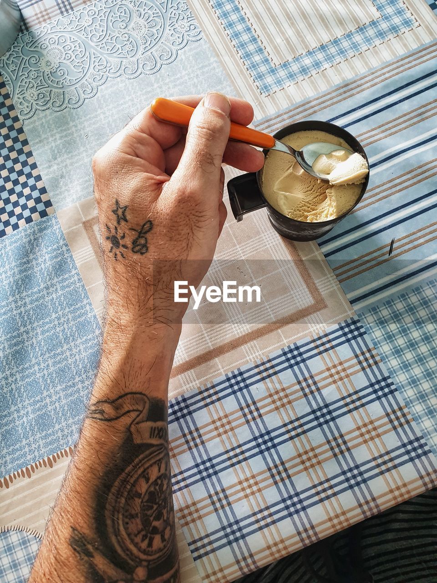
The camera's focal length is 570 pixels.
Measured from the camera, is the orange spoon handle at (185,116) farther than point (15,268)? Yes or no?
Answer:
no
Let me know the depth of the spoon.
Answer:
380 millimetres
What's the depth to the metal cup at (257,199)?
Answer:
373 millimetres
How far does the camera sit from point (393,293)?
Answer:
420 millimetres
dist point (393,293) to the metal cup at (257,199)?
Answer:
128 millimetres
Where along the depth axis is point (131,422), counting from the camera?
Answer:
377 millimetres
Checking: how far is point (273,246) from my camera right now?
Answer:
429 millimetres
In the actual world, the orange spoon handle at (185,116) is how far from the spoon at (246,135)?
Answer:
42 millimetres
